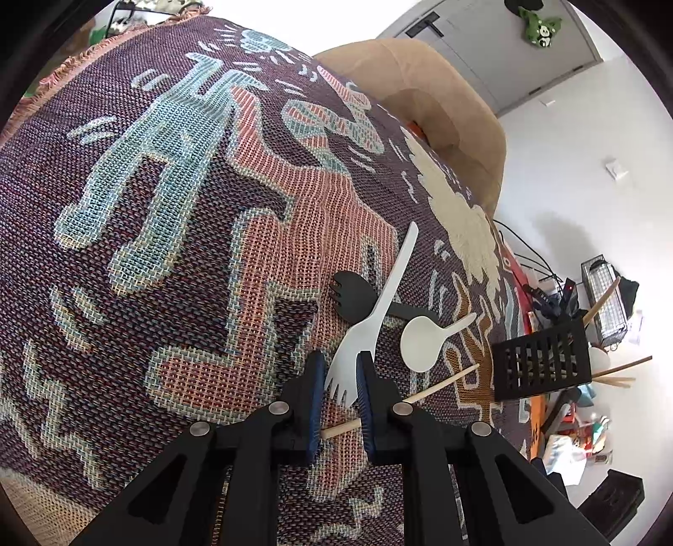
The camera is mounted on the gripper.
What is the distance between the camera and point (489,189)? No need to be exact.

The camera is 52 centimetres from point (489,189).

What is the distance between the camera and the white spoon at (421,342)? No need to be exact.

The camera is 17 centimetres from the white spoon at (421,342).

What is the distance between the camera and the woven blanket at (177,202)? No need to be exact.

The camera is 10 centimetres from the woven blanket at (177,202).

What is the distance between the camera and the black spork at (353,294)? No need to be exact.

The camera is 15 centimetres from the black spork at (353,294).

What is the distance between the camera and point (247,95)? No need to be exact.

The camera is 16 centimetres from point (247,95).

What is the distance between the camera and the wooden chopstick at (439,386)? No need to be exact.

The camera is 18 centimetres from the wooden chopstick at (439,386).

